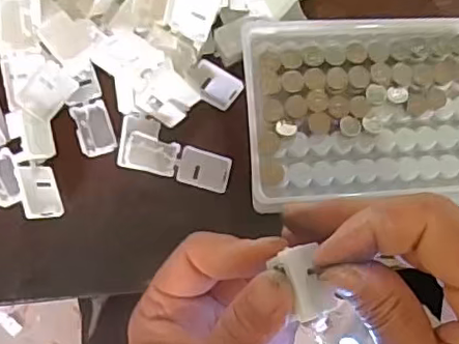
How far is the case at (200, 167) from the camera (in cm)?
32.8
